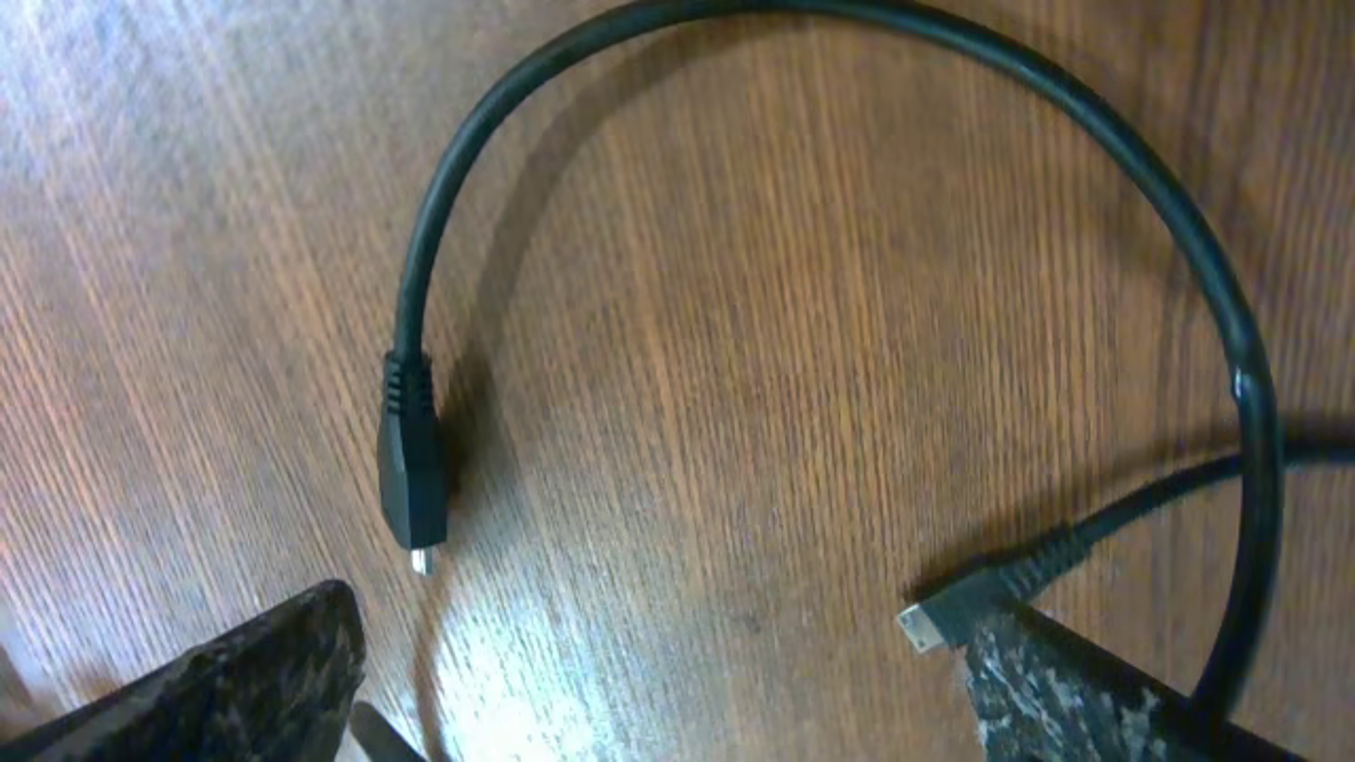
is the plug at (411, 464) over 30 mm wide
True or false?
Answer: False
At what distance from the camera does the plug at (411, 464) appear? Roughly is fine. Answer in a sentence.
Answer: Seen from the camera, the plug at (411, 464) lies at a depth of 0.15 m.
